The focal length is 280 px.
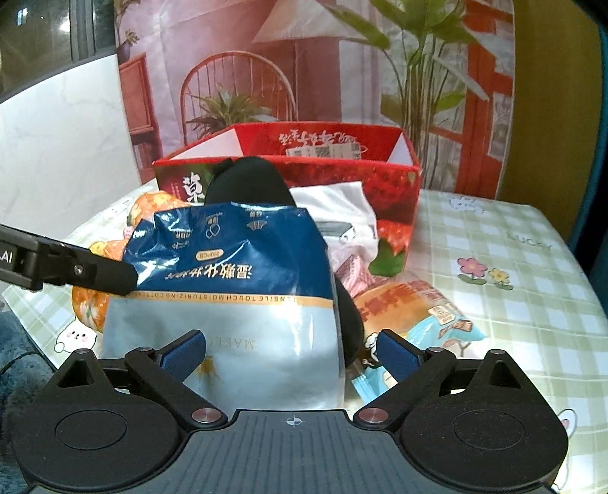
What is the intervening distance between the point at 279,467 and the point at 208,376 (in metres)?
0.106

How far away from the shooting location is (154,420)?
0.051 metres

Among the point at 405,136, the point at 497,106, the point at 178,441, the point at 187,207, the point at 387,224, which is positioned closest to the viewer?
the point at 178,441

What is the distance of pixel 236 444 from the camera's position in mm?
48

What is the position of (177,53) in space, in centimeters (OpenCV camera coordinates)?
(-35.2, -65.3, 63.5)

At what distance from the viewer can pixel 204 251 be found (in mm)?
166

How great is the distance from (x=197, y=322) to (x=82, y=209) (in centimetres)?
125.6

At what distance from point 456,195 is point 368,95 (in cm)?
29.0

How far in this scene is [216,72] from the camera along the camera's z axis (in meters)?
0.641

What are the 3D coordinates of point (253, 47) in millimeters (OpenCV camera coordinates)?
(-98, -555, 558)

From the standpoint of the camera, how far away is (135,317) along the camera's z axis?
0.536 ft

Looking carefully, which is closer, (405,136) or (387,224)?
(387,224)

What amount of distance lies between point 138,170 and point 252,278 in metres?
1.241

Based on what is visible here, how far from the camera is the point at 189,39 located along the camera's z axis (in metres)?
0.592

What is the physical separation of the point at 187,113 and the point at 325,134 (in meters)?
0.568

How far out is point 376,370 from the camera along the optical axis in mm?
184

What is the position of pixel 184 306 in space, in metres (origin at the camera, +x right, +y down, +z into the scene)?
(-0.061, 0.023, 0.152)

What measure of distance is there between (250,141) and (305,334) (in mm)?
446

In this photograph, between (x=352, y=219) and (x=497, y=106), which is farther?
(x=497, y=106)

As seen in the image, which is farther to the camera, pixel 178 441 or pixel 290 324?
pixel 290 324

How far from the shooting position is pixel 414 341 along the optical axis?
18.5 centimetres

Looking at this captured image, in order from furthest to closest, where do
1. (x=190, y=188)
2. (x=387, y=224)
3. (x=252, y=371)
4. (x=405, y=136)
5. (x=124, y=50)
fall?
(x=124, y=50) → (x=405, y=136) → (x=190, y=188) → (x=387, y=224) → (x=252, y=371)

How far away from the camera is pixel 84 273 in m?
0.116
